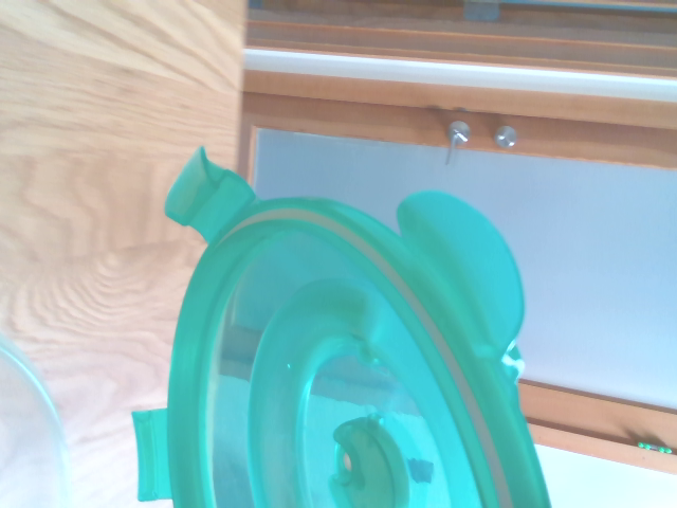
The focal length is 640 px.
Query: From where this photo was taken, how far away is the surface at (x=545, y=291)? In m, please. Tell me briefly.
Result: 1.938 m, roughly.
Query: Work out how far the surface at (x=20, y=453) is from the camera's viewpoint. In m, please. Tell me briefly.
Result: About 0.308 m.
Query: Work out how far the surface at (x=373, y=125) is from the camera's viewpoint. In m, please. Answer in a sentence.
Result: Its depth is about 2.098 m.
Query: Give me the range from the camera to the surface at (x=131, y=396). In m, please. Answer in a sentence.
Result: The depth is 0.396 m.
